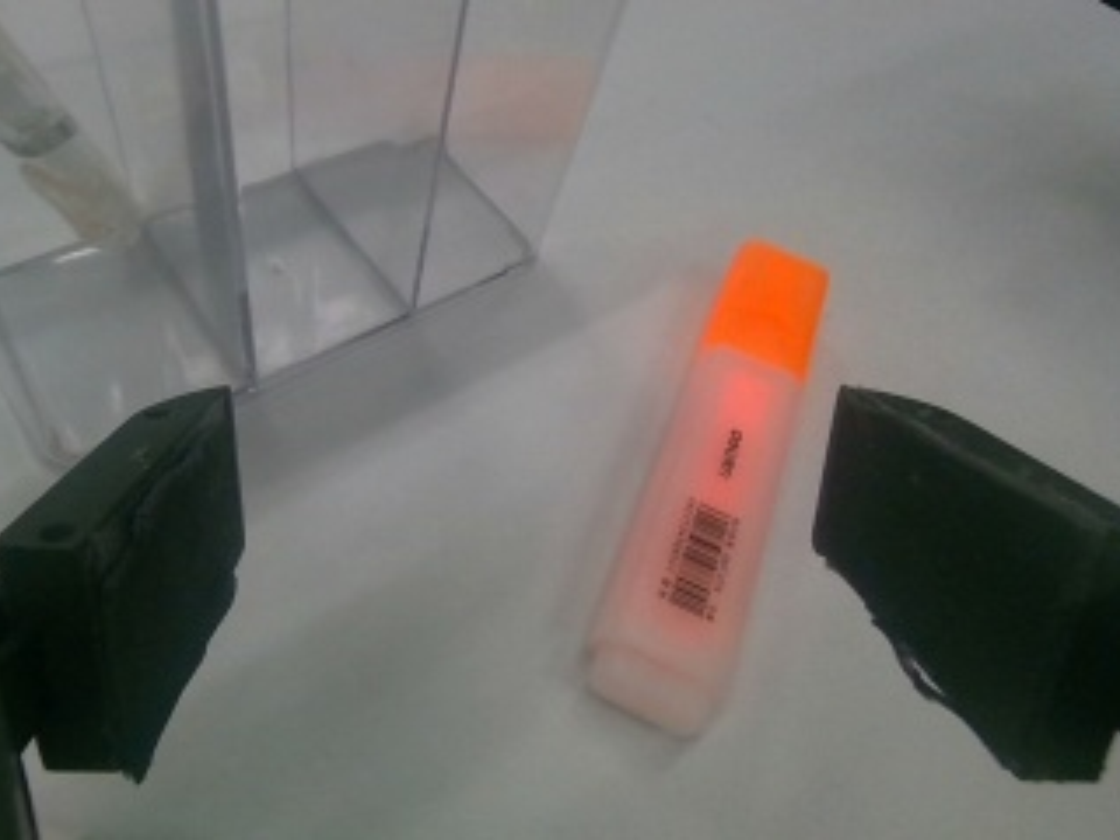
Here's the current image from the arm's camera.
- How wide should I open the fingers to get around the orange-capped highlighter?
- 0.024 m
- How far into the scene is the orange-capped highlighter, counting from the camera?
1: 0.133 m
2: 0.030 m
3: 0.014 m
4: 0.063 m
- 1
